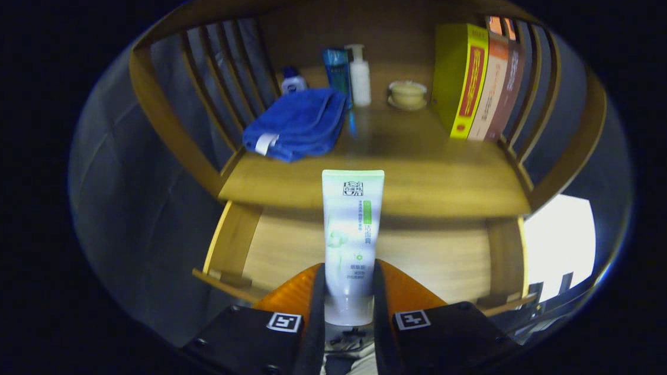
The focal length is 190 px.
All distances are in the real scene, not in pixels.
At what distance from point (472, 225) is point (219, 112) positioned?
626 millimetres

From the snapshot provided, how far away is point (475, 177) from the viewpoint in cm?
26.0

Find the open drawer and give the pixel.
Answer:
(439, 258)

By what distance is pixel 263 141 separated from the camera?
33.8 centimetres

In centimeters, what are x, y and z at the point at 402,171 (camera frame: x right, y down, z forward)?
(11.5, -3.1, 30.6)

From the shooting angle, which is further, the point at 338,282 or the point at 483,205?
the point at 483,205

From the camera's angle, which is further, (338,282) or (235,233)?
(235,233)

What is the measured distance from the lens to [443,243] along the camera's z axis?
33.1cm

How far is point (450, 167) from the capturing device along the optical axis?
0.942 ft

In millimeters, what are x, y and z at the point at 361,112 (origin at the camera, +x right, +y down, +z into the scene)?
(68, -220, 449)

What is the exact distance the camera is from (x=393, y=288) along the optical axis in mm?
90

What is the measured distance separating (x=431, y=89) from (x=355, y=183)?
438 millimetres

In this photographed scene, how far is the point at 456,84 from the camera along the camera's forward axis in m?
0.242

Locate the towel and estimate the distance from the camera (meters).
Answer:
(296, 122), 0.335 meters

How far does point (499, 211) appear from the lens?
209 mm

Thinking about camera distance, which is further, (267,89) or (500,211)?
(267,89)

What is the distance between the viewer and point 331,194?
0.123m

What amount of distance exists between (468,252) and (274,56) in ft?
2.350

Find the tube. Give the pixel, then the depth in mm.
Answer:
(353, 228), 120 mm

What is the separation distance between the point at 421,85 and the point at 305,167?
365 millimetres
